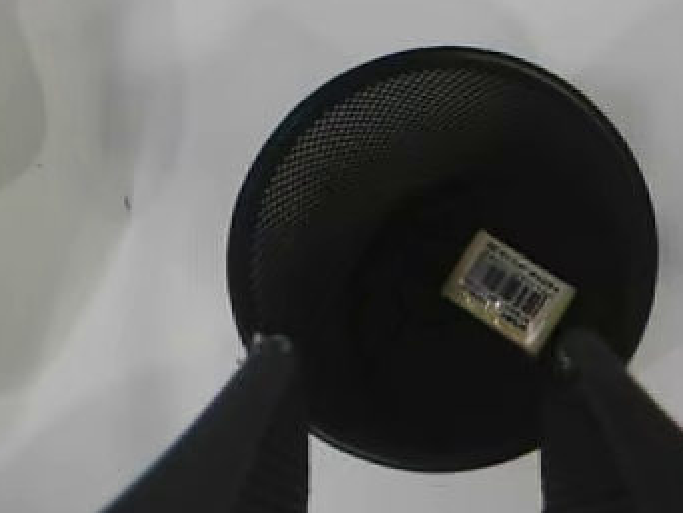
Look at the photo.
Prompt: Does pixel x=623, y=511 appear closer to the camera than pixel x=55, y=225 in this picture?
Response: Yep

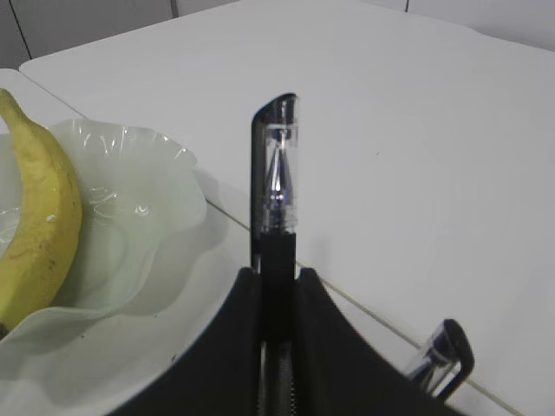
Prompt: Does pixel x=525, y=121 appear closer to the camera than pixel x=285, y=145 in this picture?
Response: Nope

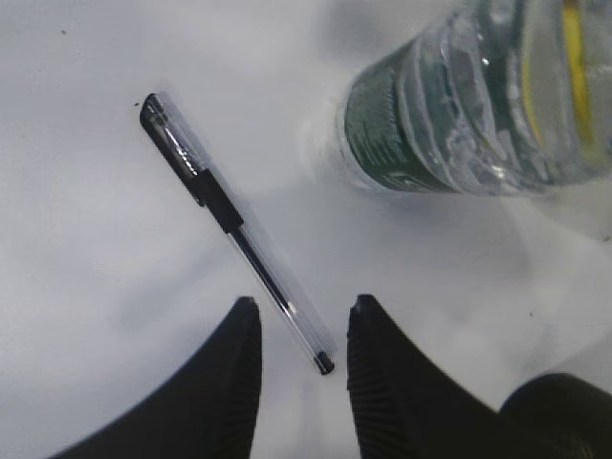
Prompt: Does pixel x=113, y=130 appear closer to the camera than pixel x=557, y=266 in this picture?
Response: Yep

